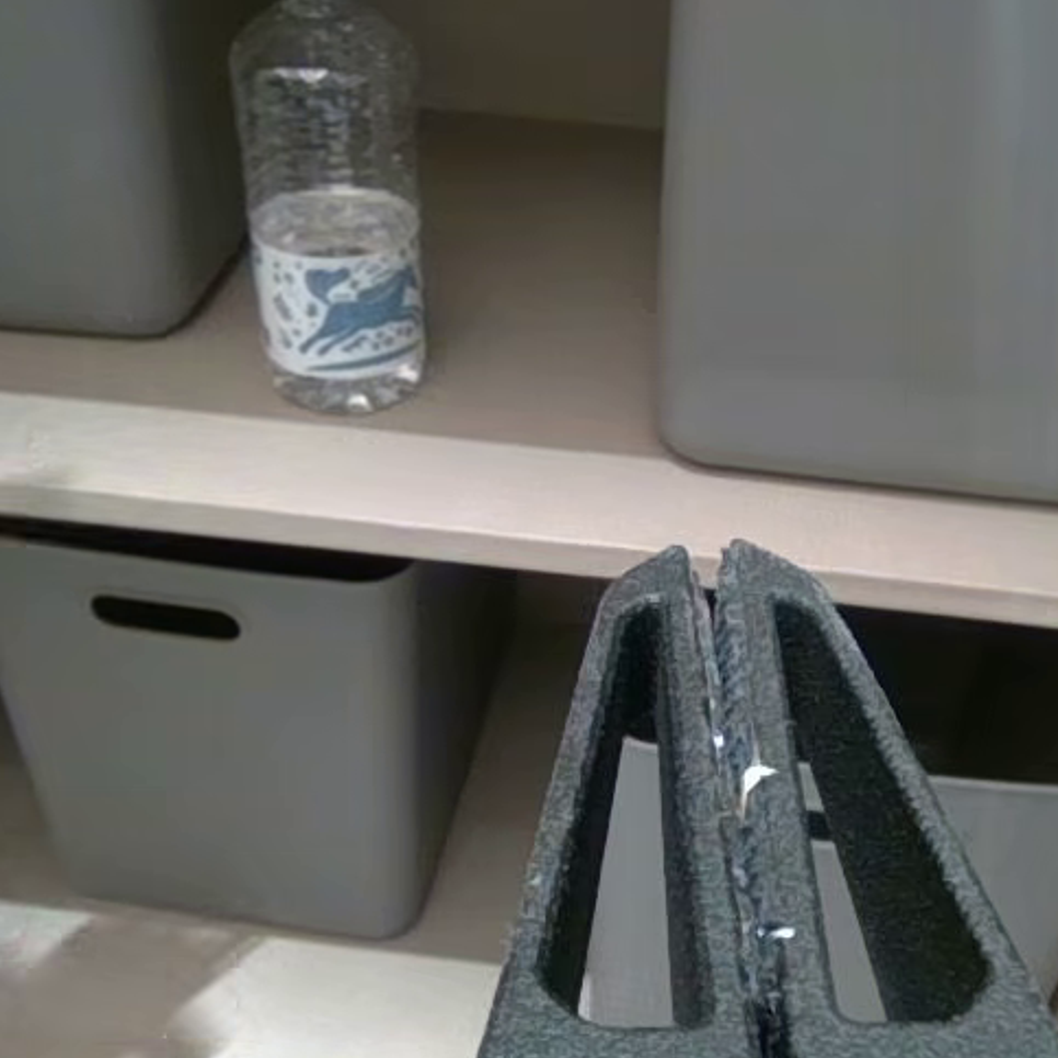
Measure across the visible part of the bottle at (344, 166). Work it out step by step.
Actual size ≈ 6.9 cm
Endpoints: (242, 171), (417, 163)
Apparent size = √((417 - 242)² + (171 - 163)²) = 175 px
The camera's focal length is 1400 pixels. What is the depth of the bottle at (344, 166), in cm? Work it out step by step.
Depth = focal length × actual size / apparent size = 1400 × 6.9 / 175 = 55.2 cm
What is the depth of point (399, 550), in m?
0.56
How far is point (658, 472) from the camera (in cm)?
58.4
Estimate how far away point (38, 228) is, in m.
0.60
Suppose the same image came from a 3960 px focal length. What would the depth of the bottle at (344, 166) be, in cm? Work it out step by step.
Depth = focal length × actual size / apparent size = 3960 × 6.9 / 175 = 156.1 cm
